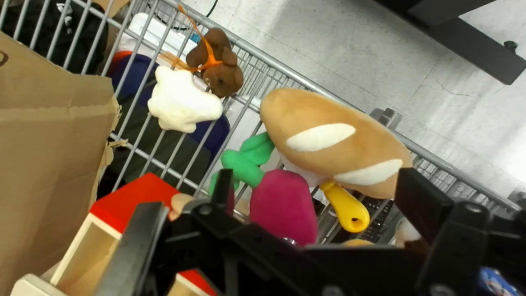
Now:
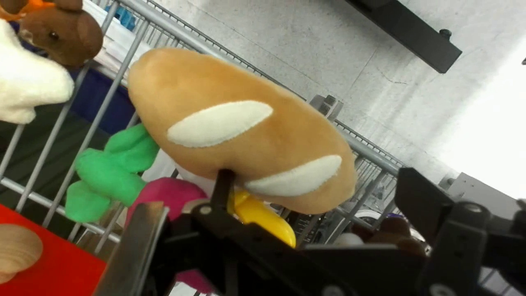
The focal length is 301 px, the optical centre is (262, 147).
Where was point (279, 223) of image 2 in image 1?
[356, 203]
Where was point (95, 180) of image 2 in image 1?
[232, 169]
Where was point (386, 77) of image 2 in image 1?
[447, 89]
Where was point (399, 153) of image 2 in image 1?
[462, 164]
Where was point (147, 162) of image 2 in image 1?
[265, 158]
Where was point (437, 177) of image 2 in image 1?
[505, 190]
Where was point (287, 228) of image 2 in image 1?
[362, 207]
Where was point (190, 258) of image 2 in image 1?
on the gripper
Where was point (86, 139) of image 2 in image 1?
[225, 142]
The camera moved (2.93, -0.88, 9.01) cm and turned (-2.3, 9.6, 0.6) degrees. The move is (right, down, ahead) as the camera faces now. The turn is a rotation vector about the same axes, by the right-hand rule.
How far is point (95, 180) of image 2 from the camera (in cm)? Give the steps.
In image 1: (232, 169)
Lens distortion: small
Without the rotation = (232, 169) rotated by (2.3, -9.6, -0.6) degrees = (180, 158)
Shift in x = 180 - 95 = 85 px
Pixels from centre = 180 - 262 = -82 px
Depth = (focal length · move right - pixels from centre · move ahead) / shift = (301 · 2.93 - (-82) · 9.01) / 85 = (881.93 - (-738.82)) / 85 = 1620.75 / 85 = 19.1 cm
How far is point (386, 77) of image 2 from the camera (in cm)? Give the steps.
In image 1: (447, 89)
Lens distortion: small
Without the rotation = (447, 89) rotated by (2.3, -9.6, -0.6) degrees = (384, 80)
Shift in y = 80 - 77 = 3 px, too small to triangulate
Estimated depth ≈ 91.2 cm
